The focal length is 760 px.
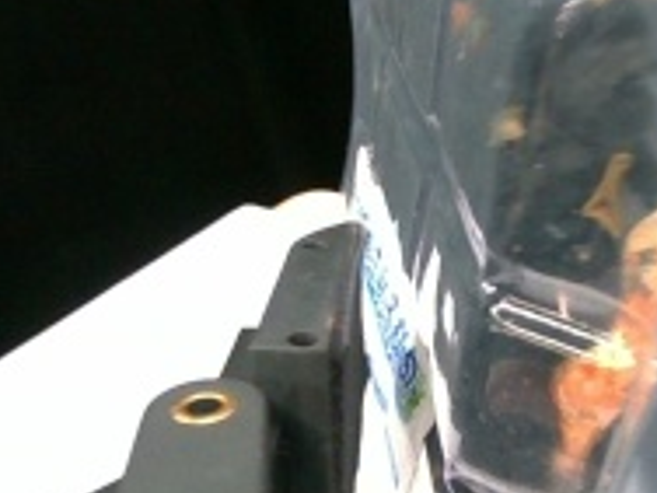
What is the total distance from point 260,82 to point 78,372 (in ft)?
3.151

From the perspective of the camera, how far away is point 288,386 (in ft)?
0.262

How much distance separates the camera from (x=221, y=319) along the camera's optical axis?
0.434 metres

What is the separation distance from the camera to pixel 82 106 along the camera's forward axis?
1.149 m

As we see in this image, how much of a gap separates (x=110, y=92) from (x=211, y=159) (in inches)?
7.88

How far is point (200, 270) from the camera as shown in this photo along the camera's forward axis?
0.492m

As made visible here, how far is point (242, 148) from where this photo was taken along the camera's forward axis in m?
1.331

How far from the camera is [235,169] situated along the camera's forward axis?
1332 mm

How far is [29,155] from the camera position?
1121 mm

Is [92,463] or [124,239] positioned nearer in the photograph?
[92,463]

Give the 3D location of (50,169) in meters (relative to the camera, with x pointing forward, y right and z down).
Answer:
(1.143, -0.399, -0.111)

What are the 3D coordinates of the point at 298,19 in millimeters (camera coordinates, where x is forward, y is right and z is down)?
(1322, -48, -390)

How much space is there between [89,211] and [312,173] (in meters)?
0.411

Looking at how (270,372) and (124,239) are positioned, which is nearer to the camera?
(270,372)

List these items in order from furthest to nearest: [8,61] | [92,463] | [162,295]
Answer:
[8,61]
[162,295]
[92,463]

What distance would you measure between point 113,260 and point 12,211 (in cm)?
17.1

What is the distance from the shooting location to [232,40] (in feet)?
4.170

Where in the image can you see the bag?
[571, 194]
